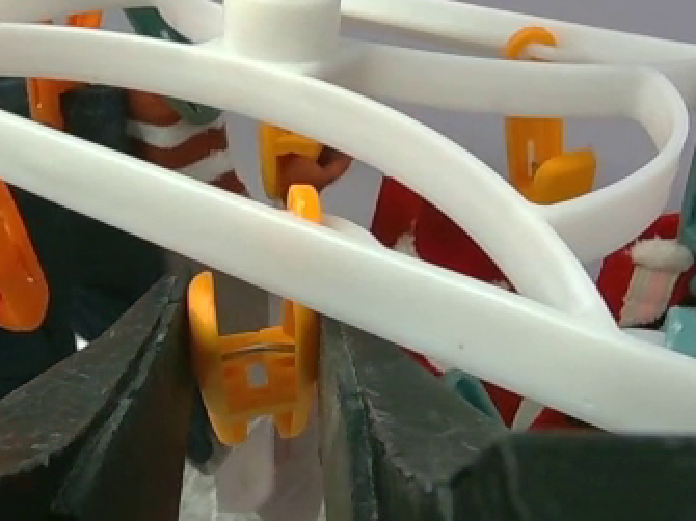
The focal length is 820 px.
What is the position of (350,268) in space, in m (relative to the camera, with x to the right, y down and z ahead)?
(0.000, 0.001, 0.111)

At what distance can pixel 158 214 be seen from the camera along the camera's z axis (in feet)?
0.379

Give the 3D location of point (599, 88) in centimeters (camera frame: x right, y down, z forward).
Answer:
(5.5, -3.8, 18.0)

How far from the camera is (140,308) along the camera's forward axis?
12.3 cm

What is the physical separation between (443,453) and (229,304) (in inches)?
2.70

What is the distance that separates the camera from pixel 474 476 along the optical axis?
0.135 ft

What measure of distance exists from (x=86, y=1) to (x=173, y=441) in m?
0.135

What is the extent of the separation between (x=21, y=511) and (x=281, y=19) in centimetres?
11.6

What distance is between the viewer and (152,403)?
0.100 m

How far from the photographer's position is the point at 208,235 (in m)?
0.115

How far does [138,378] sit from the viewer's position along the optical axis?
95 mm

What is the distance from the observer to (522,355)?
10.3cm

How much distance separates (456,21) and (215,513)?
1.688 feet

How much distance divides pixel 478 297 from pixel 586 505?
72 millimetres

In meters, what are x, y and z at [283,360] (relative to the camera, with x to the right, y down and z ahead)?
(-0.011, 0.016, 0.134)

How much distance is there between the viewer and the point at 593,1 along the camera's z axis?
0.449 m

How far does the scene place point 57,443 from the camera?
0.073m
